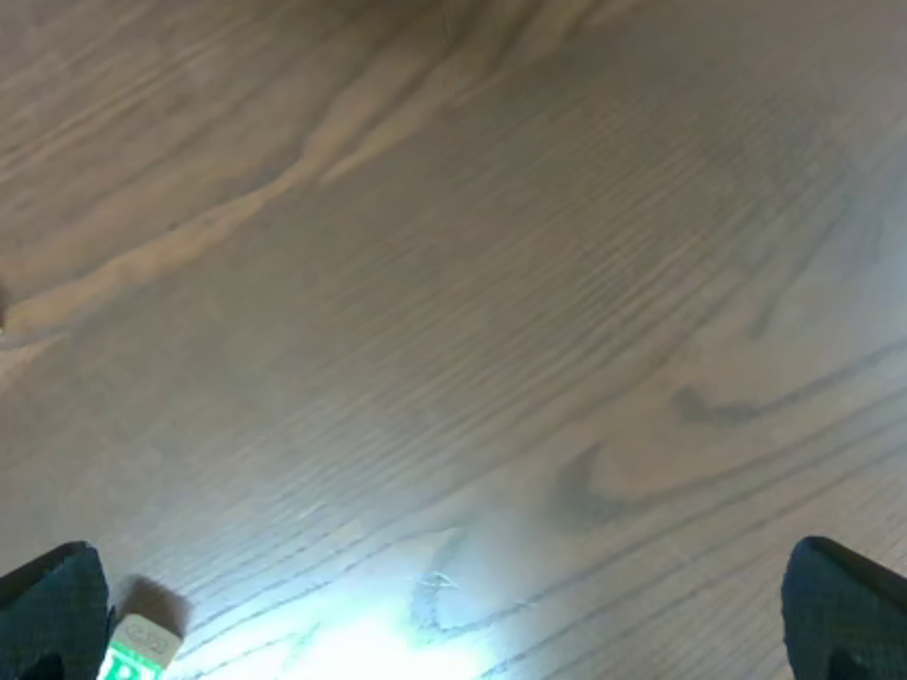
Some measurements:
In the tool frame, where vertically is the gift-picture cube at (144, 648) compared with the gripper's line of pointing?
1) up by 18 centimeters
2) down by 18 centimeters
2
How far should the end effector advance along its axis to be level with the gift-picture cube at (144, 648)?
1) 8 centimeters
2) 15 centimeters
2
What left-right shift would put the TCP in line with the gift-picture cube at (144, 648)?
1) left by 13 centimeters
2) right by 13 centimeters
1
